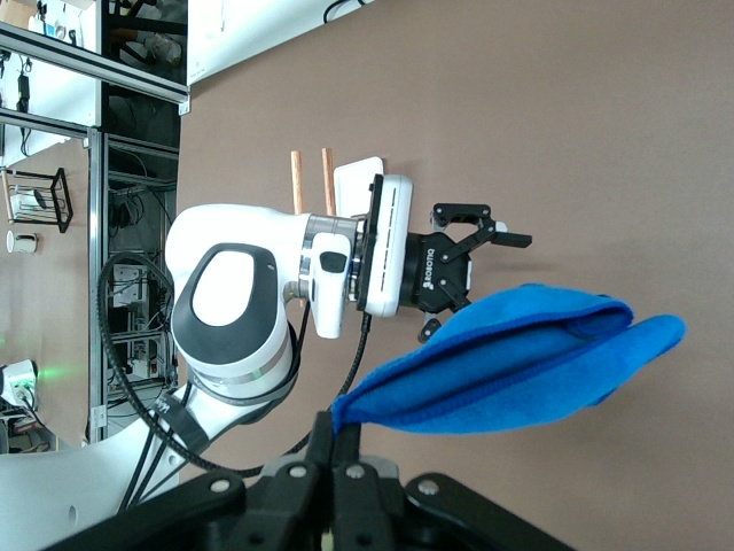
For this image, determine the depth of the towel near (516, 356).
Answer: around 7.4 in
